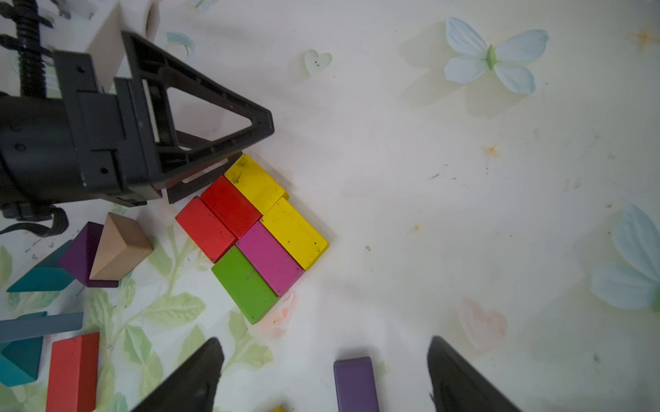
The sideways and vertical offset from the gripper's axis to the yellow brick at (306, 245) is 1.7 cm left and 2.4 cm down.
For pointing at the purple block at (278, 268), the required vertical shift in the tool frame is down.
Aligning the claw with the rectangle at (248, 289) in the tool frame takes 6.6 cm left and 5.3 cm down.
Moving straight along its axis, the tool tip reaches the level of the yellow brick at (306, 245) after 10.7 cm.
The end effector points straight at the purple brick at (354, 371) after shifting 2.2 cm right and 8.9 cm down.
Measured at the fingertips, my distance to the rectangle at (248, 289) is 12.1 cm.
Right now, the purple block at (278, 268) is 11.2 cm from the gripper tips.
